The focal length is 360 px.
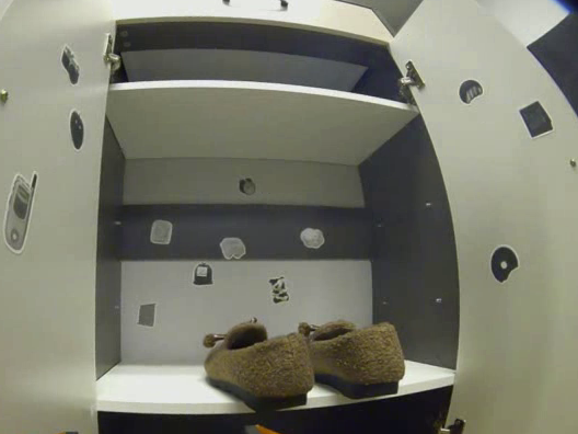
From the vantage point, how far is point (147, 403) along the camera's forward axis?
300 millimetres

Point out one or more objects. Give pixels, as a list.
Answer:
- handle (255, 2)

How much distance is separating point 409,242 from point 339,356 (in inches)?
12.74

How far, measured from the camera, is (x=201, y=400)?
1.074 ft

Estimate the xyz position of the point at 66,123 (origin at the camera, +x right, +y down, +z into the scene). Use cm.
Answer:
(-18.3, -10.3, 25.2)

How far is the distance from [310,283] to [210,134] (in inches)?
14.40

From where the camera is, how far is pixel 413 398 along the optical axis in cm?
49.7

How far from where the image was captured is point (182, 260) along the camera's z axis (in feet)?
2.034

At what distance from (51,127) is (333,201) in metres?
0.596

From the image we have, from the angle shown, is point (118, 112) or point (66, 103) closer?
point (66, 103)

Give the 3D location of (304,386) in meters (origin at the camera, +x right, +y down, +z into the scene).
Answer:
(0.027, 0.181, 0.307)

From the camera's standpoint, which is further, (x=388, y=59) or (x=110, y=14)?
(x=388, y=59)

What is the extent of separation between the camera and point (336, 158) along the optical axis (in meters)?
0.751

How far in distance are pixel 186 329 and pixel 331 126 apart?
0.490 m

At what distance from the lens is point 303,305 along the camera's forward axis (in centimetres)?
65.8

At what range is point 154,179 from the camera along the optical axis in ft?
2.155

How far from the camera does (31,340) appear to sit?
0.161 meters

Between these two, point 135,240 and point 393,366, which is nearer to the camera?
point 393,366
